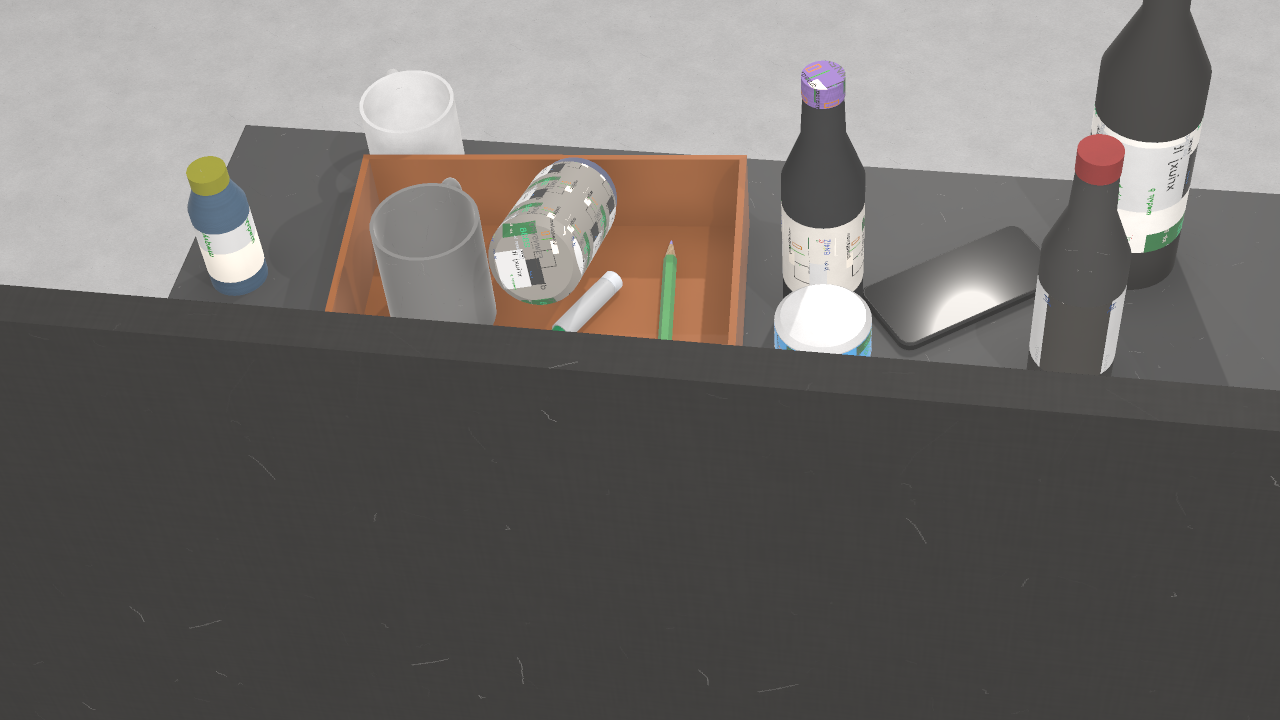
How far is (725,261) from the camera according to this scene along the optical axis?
1.518 meters

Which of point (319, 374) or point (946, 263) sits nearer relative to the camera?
point (319, 374)

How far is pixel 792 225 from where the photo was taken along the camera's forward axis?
54.70 inches

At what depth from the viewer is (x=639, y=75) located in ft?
9.276

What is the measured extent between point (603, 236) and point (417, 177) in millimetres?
173

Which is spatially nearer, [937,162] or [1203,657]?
[1203,657]

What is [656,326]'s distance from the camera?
4.849ft

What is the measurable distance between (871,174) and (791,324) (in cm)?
30.8

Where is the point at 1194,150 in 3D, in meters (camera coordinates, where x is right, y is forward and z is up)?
(0.396, 1.388, 0.150)

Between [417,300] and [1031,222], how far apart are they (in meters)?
0.486

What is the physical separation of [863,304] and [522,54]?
64.84 inches

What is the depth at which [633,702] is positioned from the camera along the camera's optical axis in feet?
3.101

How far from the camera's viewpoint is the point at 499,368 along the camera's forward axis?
77.0 cm

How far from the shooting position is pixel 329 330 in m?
0.786

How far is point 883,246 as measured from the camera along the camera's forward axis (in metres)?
1.522

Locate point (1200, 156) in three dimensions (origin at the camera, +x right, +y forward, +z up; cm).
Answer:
(76.0, 263.5, 27.6)

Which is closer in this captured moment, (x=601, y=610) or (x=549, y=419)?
(x=549, y=419)
